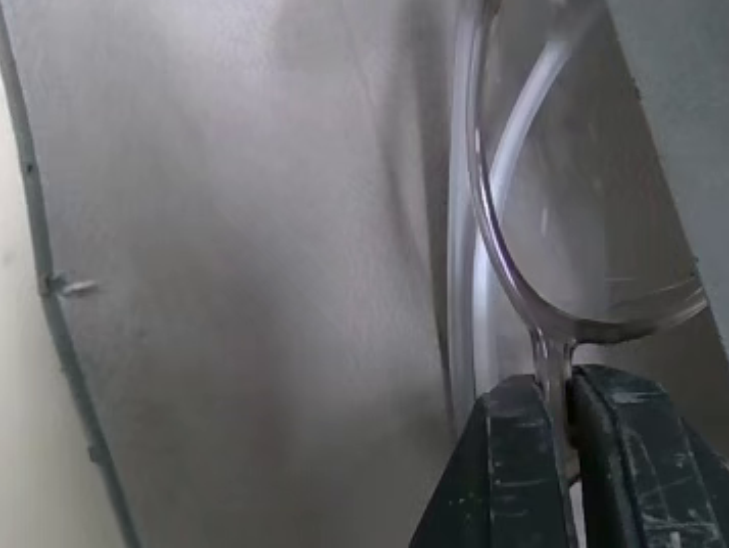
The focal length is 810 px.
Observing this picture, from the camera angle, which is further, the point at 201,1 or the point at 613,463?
the point at 201,1

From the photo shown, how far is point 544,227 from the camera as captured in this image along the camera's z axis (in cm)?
12.0

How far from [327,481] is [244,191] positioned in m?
0.05

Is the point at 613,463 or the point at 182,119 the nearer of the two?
the point at 613,463

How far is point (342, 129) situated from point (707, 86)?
0.06 meters

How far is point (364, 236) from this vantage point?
0.13 meters

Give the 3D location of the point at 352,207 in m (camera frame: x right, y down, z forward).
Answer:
(-0.002, -0.011, 0.132)

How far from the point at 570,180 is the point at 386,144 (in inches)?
1.23

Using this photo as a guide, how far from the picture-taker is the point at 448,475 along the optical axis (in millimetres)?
75

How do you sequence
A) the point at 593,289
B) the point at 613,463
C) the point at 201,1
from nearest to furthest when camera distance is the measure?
the point at 613,463 < the point at 593,289 < the point at 201,1

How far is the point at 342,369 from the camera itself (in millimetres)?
123

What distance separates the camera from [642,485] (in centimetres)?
6.8

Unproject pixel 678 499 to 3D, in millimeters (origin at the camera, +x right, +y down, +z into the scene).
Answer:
(27, 20, 66)

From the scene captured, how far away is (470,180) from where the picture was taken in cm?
12.4

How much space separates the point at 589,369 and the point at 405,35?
7.3 cm

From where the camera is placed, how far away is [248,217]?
130 mm

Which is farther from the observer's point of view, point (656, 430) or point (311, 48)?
point (311, 48)

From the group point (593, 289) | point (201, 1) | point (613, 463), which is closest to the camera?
point (613, 463)

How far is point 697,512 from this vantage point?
0.07 meters

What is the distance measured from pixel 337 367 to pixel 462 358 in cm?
1.9

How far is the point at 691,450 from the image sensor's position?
7.1cm

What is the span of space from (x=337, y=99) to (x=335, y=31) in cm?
1.2

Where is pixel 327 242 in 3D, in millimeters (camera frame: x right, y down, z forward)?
(-5, -5, 130)
